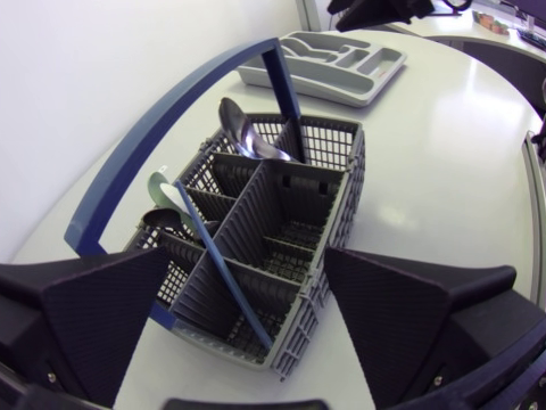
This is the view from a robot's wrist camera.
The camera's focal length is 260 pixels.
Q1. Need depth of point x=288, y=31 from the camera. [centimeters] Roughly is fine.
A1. 105 cm, roughly.

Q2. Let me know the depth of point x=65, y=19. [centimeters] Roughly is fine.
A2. Somewhere near 34 cm.

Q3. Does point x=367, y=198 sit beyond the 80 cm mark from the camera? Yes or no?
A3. no

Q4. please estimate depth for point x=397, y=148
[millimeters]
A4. About 354 mm.

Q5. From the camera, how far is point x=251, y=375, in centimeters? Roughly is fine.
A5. Approximately 21 cm.

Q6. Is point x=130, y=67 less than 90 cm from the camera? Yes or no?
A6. yes

